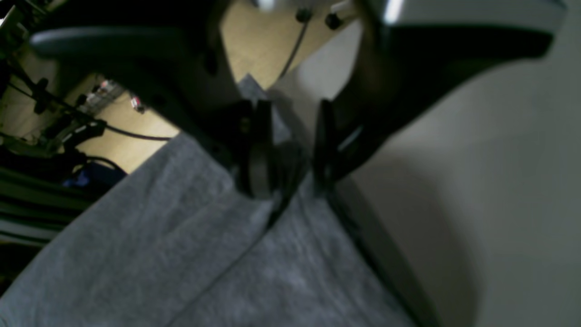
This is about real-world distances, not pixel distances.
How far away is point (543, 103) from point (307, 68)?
140mm

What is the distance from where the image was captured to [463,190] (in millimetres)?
119

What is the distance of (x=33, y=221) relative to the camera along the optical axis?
0.280m

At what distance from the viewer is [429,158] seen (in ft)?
0.428

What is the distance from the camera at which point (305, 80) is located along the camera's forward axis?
0.185m

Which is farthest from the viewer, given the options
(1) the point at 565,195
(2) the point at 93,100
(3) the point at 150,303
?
(2) the point at 93,100

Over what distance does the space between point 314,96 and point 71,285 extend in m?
0.230

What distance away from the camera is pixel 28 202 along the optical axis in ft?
0.914

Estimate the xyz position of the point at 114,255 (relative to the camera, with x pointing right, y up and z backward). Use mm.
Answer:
(-128, -68, -178)

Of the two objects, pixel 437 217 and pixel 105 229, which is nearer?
pixel 437 217

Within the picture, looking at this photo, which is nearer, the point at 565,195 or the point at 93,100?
the point at 565,195

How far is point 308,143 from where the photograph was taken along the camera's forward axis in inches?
6.28

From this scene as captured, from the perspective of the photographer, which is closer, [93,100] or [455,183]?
[455,183]

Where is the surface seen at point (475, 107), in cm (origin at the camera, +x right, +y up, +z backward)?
(10.0, 3.0, -13.2)

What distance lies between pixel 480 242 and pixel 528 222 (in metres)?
0.022

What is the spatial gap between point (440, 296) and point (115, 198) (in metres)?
0.223

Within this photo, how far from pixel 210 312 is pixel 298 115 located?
5.41 inches

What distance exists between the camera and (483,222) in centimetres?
11.2

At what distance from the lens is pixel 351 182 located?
14.0cm

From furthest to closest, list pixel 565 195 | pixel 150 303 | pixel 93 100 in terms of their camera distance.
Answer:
pixel 93 100
pixel 150 303
pixel 565 195

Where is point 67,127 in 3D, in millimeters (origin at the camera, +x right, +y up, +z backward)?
(-1631, 253, -1788)

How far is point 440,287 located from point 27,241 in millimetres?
432

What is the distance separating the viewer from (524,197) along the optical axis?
0.360ft
